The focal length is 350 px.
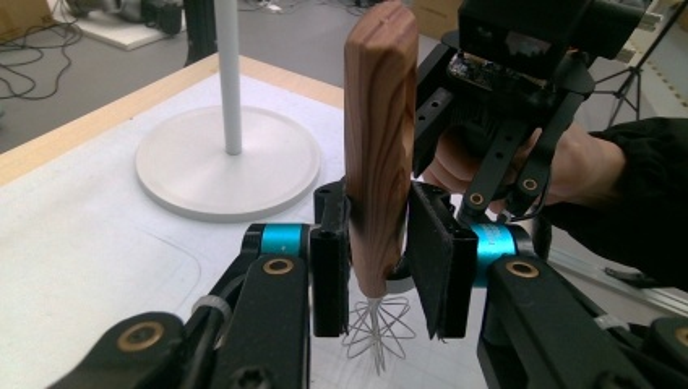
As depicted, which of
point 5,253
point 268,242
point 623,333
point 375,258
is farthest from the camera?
point 5,253

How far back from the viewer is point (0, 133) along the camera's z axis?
1255 mm

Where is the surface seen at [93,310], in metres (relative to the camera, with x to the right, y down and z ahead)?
(-0.193, 0.090, 0.269)

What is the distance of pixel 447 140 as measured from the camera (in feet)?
0.68

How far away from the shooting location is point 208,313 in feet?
0.20

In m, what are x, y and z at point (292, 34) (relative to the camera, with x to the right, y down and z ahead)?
(-0.330, -1.023, 2.263)

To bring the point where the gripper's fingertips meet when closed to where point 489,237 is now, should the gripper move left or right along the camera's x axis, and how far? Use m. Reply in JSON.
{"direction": "right", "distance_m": 0.023}

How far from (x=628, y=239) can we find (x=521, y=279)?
10.54 inches

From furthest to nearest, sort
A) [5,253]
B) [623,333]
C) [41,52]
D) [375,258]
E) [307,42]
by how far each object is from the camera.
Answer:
[307,42], [41,52], [5,253], [375,258], [623,333]

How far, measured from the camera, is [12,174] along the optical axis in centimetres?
35.3

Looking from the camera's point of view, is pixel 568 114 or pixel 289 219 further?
pixel 289 219

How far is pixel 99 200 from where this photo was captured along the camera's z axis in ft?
1.14

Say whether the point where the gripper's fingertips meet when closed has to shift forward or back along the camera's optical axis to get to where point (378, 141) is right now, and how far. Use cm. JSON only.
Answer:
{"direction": "back", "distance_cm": 2.8}

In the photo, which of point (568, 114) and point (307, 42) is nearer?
point (568, 114)

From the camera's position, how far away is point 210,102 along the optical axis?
0.50 metres

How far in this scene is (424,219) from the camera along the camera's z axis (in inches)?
3.42

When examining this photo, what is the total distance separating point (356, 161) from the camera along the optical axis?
0.09 metres

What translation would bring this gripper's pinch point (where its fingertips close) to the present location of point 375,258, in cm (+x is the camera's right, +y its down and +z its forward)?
(0.0, 1.2, -0.8)

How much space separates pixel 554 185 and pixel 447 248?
0.569ft

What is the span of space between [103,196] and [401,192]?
1.186ft

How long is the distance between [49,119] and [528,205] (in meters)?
1.74

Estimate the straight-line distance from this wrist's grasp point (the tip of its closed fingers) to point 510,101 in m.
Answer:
0.10

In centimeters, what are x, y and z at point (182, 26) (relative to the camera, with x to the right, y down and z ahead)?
(-90.8, -93.8, 196.7)

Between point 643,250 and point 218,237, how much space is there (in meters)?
0.35

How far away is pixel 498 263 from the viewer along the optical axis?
0.226 ft

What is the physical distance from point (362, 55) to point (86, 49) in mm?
2232
